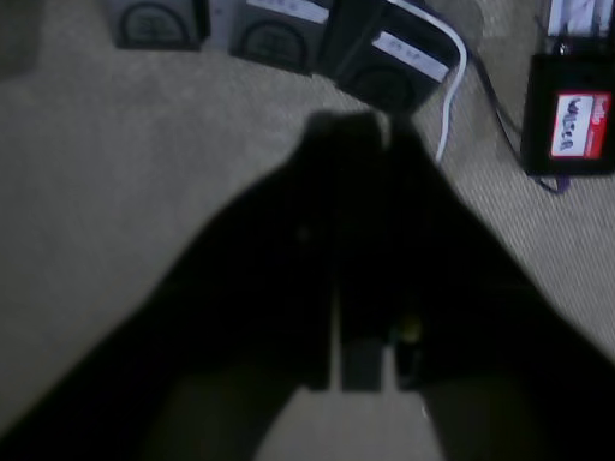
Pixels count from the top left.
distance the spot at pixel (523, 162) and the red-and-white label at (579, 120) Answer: ~7.3cm.
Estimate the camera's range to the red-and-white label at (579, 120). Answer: ~60.9cm.
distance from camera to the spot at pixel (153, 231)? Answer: ~80.3cm.
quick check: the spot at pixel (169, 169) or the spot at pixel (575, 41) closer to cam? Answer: The spot at pixel (575, 41).
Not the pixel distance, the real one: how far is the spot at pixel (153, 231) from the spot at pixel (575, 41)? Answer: ~51.7cm.
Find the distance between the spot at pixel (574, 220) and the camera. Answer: ~76.8cm.
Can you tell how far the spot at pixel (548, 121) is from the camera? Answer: ~61.5cm.
